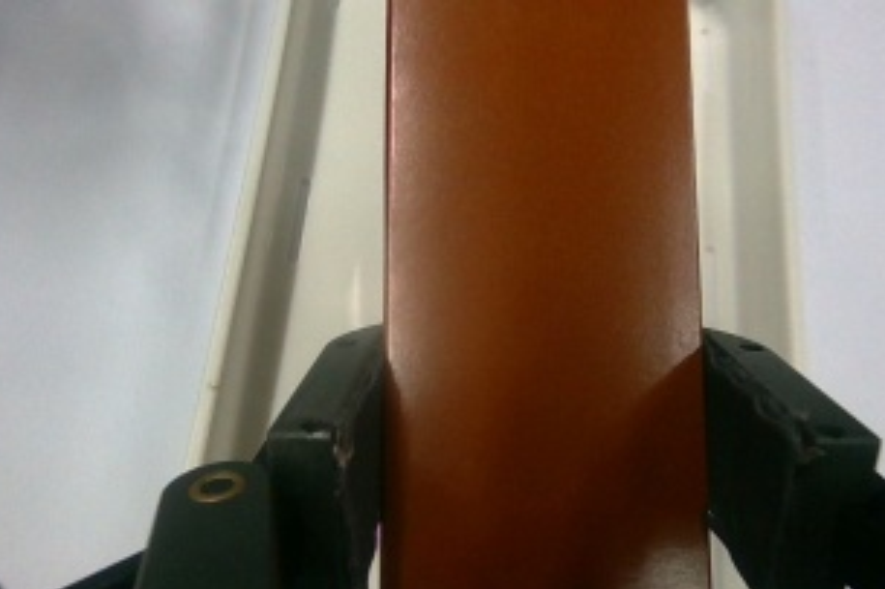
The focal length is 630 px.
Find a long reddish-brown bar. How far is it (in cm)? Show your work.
Location: (544, 558)
Endpoints: (390, 348), (697, 348)
Apparent span = 697 - 390 = 307 px
True span ~ 3.9 cm
Distance = focal length * true span / apparent span = 630 * 3.9 / 307 = 8.0 cm
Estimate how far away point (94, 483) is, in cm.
21.0
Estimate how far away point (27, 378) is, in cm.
21.3
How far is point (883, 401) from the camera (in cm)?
28.4
